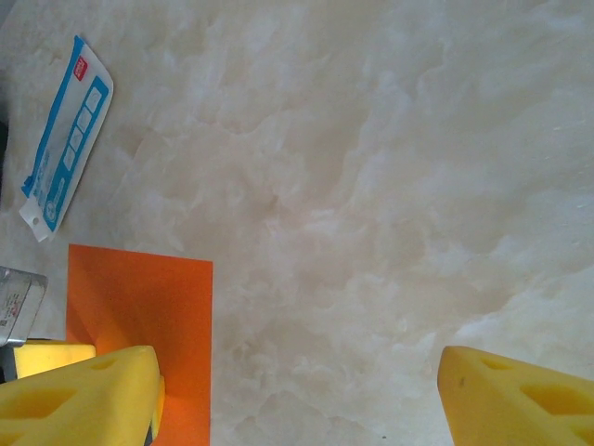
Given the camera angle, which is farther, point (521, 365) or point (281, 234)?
point (281, 234)

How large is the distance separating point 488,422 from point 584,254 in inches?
3.50

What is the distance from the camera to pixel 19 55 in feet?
1.338

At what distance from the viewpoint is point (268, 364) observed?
8.14 inches

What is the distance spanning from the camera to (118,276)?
293mm

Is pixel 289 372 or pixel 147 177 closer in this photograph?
pixel 289 372

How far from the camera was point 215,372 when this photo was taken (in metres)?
0.231

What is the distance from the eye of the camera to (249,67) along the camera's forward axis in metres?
0.214

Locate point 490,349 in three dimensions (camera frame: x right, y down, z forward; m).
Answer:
(0.077, 0.049, 0.144)

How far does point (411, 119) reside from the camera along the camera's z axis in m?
0.161

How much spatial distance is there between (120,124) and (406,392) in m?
0.279

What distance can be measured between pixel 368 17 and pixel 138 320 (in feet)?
0.833

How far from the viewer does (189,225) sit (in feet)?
0.802

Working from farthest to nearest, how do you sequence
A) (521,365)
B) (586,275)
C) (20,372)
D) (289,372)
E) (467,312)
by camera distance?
1. (20,372)
2. (289,372)
3. (467,312)
4. (586,275)
5. (521,365)

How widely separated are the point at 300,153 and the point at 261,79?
0.174 feet

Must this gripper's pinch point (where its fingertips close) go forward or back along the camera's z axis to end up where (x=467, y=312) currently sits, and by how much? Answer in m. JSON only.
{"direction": "forward", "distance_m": 0.055}

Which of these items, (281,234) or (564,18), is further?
(281,234)

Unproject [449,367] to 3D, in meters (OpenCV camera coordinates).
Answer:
(0.037, 0.034, 0.088)

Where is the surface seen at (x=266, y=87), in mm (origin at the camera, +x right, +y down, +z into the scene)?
(-17, -79, 207)

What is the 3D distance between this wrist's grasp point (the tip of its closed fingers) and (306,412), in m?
0.117

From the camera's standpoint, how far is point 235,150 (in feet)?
0.724

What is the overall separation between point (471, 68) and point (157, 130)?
0.685 feet

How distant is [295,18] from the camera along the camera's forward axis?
0.642 feet

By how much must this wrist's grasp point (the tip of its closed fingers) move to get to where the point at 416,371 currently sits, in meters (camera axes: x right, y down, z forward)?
(0.052, 0.028, 0.067)

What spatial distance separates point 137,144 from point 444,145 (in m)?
0.224

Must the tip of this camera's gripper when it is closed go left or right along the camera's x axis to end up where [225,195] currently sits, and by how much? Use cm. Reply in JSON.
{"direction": "left", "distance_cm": 4.5}

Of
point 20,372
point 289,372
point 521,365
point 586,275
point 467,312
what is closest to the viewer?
point 521,365
